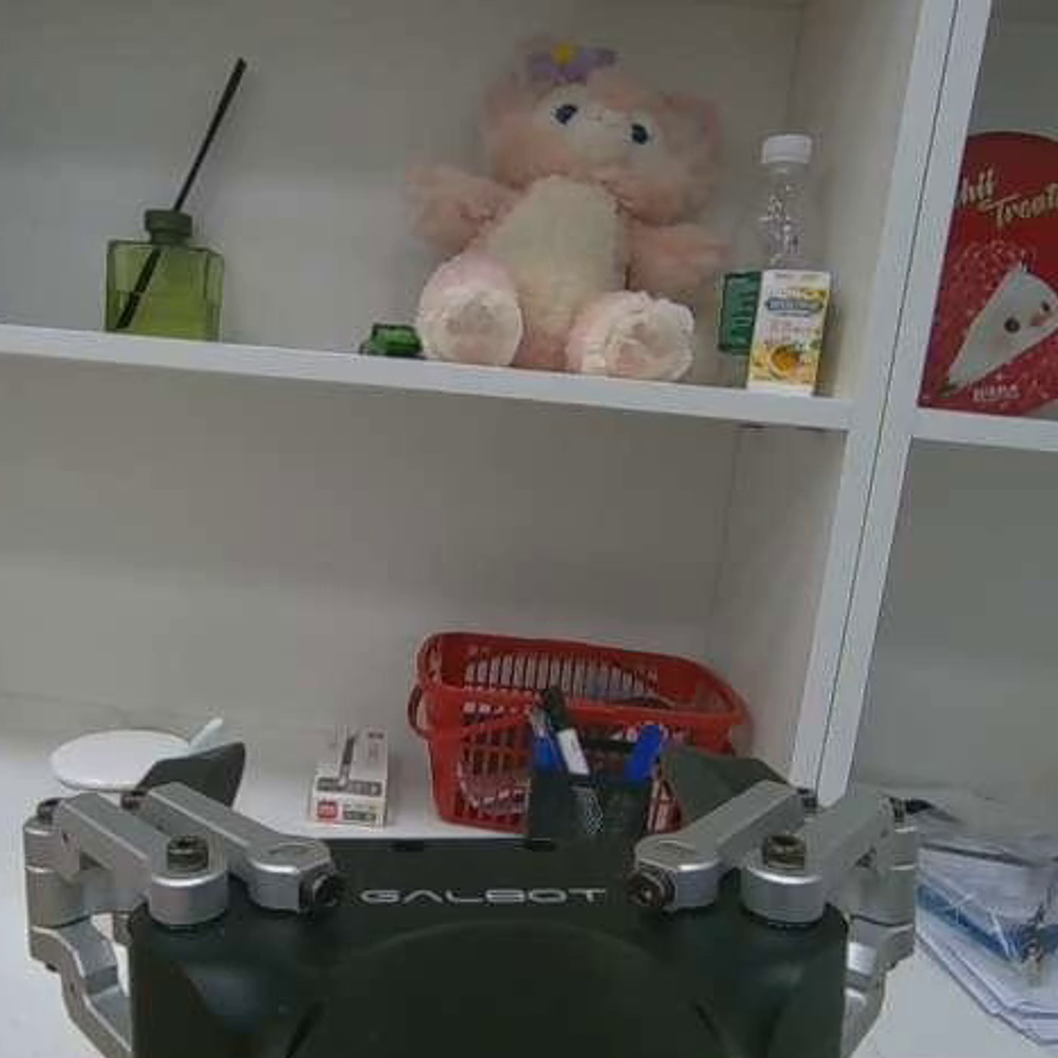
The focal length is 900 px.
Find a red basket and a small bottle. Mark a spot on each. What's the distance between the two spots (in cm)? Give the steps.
Red basket: pixel (640, 689), depth ≈ 78.7 cm
Small bottle: pixel (166, 282), depth ≈ 73.9 cm
Offset across the image ≈ 53.2 cm
Depth offset = 78.7 - 73.9 = 4.8 cm
Distance = sqrt(offset across the image^2 + depth offset^2) = sqrt(53.2^2 + 4.8^2) = 53.4 cm
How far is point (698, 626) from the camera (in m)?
0.79
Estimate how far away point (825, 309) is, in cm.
58.2
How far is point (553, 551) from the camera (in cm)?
78.8
